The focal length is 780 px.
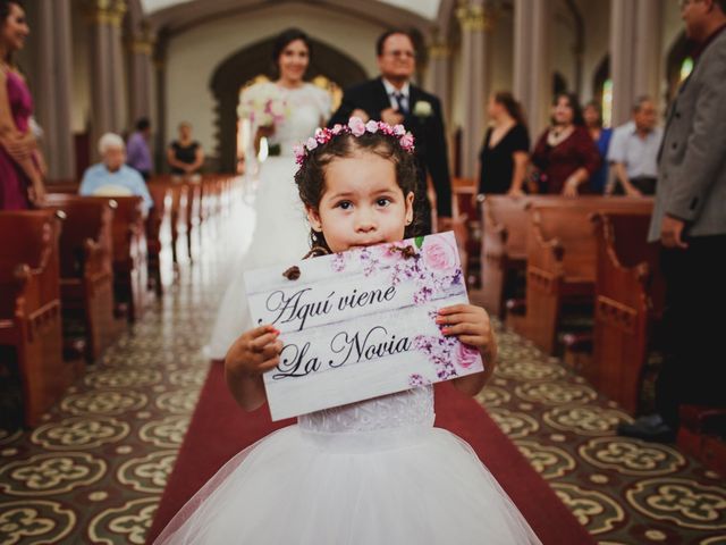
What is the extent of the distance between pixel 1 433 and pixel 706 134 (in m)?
3.36

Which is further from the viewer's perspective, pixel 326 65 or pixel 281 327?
pixel 326 65

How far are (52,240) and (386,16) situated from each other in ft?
66.5

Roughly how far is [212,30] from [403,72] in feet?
72.5

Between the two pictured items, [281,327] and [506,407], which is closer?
[281,327]

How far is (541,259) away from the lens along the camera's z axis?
212 inches

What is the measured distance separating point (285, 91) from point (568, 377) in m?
2.42

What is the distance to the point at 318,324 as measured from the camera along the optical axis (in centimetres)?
153

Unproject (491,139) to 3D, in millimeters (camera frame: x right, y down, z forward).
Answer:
(1207, -1249, 7266)

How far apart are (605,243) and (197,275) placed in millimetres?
5826

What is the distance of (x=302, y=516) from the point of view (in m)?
1.49

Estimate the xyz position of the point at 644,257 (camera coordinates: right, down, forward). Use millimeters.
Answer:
(1700, -92, 4676)

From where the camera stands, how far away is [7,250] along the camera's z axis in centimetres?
403

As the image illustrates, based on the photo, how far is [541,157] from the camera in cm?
715

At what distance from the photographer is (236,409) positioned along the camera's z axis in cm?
346

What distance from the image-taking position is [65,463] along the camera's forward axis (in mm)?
3260

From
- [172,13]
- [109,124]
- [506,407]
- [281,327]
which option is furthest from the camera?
[172,13]

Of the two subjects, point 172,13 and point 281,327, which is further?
point 172,13

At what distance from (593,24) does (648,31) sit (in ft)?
35.0

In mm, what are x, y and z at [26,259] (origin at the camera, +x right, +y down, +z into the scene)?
(-1763, -68, 4062)

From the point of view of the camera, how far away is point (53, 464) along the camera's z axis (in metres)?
3.25

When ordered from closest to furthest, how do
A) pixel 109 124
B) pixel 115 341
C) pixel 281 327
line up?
pixel 281 327, pixel 115 341, pixel 109 124

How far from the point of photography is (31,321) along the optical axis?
3.76 metres
